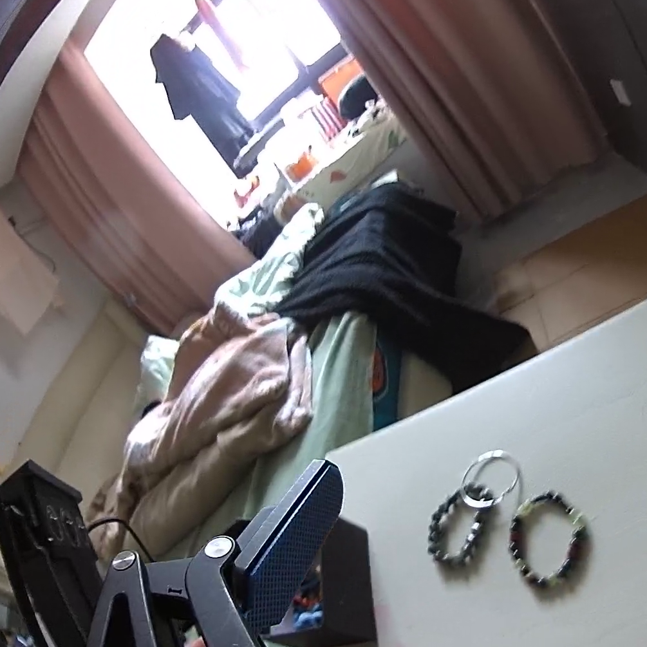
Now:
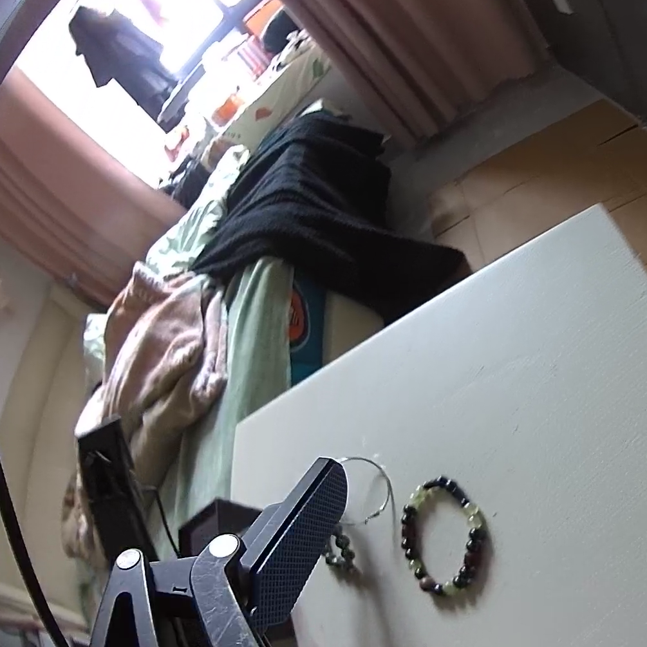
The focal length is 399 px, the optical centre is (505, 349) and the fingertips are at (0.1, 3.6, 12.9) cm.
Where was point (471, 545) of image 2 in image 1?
[574, 543]
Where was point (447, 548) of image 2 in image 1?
[551, 549]
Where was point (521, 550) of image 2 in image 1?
[616, 544]
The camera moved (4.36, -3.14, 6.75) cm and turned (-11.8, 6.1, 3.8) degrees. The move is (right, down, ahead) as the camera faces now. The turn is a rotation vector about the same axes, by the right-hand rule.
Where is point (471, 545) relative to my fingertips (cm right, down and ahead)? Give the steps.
In image 1: (574, 543)
Lens distortion: significant, but it mostly cancels in the depth
Without the rotation = (574, 543) rotated by (11.8, -6.1, -3.8) degrees = (536, 445)
Disparity in y = 445 − 545 = -100 px
Pixels from centre = 445 − 349 = 96 px
Depth = (focal length × move down − pixels from centre × move ahead) ÷ disparity = (399 × (-3.14) − 96 × 6.75) ÷ (-100) = (-1252.86 − 648) ÷ (-100) = -1900.86 ÷ (-100) = 19.0 cm
Right of the camera ≈ -1.8 cm
Down from the camera ≈ 10.2 cm
Offset = (right, down, depth) − fingertips = (-1.8, 10.2, 19.0) − (0.1, 3.6, 12.9) = (-1.9, 6.6, 6.1) cm
Is that point where the fingertips would close? no
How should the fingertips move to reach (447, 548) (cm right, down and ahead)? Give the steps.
In image 1: (551, 549)
Lens distortion: significant, but it mostly cancels in the depth
Without the rotation = (551, 549) rotated by (11.8, -6.1, -3.8) degrees = (516, 452)
Disparity in y = 452 − 548 = -96 px
Pixels from centre = 452 − 349 = 103 px
Depth = (focal length × move down − pixels from centre × move ahead) ÷ disparity = (399 × (-3.14) − 103 × 6.75) ÷ (-96) = (-1252.86 − 695.25) ÷ (-96) = -1948.11 ÷ (-96) = 20.3 cm
Right of the camera ≈ -3.2 cm
Down from the camera ≈ 11.3 cm
Offset = (right, down, depth) − fingertips = (-3.2, 11.3, 20.3) − (0.1, 3.6, 12.9) = (-3.3, 7.7, 7.4) cm
Is that point where the fingertips would close? no
